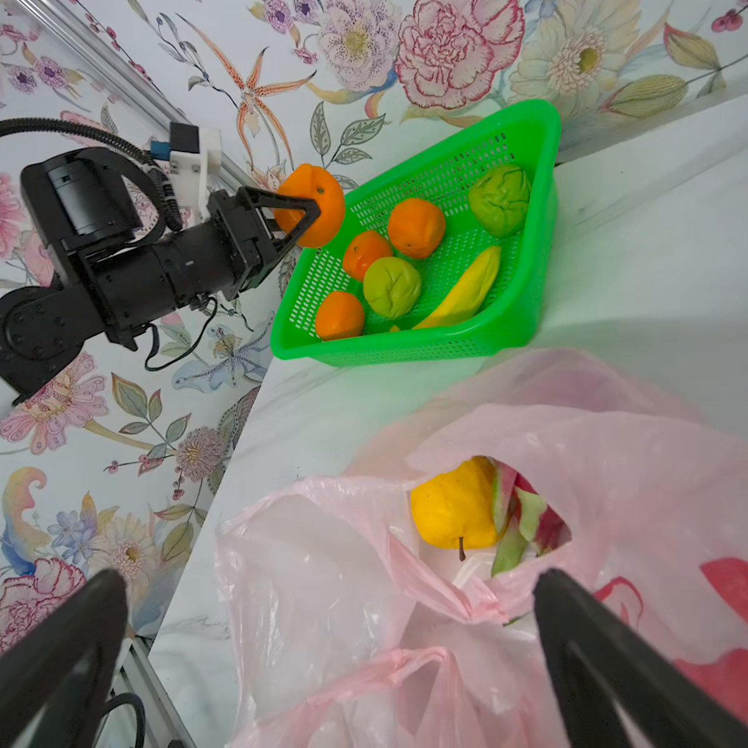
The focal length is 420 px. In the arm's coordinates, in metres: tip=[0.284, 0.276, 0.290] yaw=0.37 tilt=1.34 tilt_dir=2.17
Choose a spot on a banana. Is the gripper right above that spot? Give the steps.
Banana: pixel (460, 292)
Spot straight below the gripper: (662, 710)
Gap right in the picture ≈ -0.012 m
Gap up in the picture ≈ 0.332 m
Picture right, in the arm's axes = (cos(yaw), sin(yaw)) = (cos(0.37), sin(0.37)) = (0.932, 0.362)
Picture up, in the arm's axes = (-sin(yaw), cos(yaw)) = (-0.362, 0.932)
Move = gap right × picture right + gap up × picture up = -0.012 × (0.932, 0.362) + 0.332 × (-0.362, 0.932) = (-0.131, 0.305) m
Target = tip + move = (0.284, 0.276) + (-0.131, 0.305) = (0.153, 0.581) m
Distance to move = √((-0.131)² + 0.305²) = 0.332 m
Lined up (within 0.02 m)? 0.332 ≥ 0.02, so no
